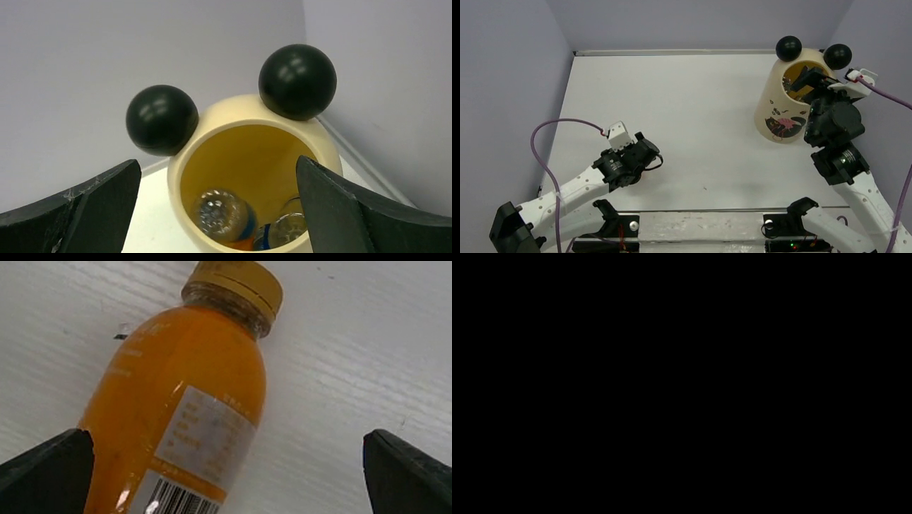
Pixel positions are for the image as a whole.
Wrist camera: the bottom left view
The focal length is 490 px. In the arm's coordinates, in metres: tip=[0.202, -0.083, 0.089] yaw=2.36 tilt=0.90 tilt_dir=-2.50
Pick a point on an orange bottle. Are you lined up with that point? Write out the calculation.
Orange bottle: pixel (170, 432)
Where the gripper would land, going straight down: (220, 435)
Error right in the picture: about -0.017 m
Error up in the picture: about 0.001 m
Picture right, in the arm's axes = (cos(yaw), sin(yaw)) = (cos(2.36), sin(2.36)) = (-0.710, 0.704)
Picture up, in the arm's axes = (-sin(yaw), cos(yaw)) = (-0.704, -0.710)
Move = error right * picture right + error up * picture up = -0.017 * (-0.710, 0.704) + 0.001 * (-0.704, -0.710) = (0.011, -0.013) m
Goal = tip + move = (0.202, -0.083) + (0.011, -0.013) = (0.213, -0.096) m
Length of the move = sqrt(0.011^2 + (-0.013)^2) = 0.017 m
Lined up (within 0.02 m)? 0.017 < 0.02, so yes
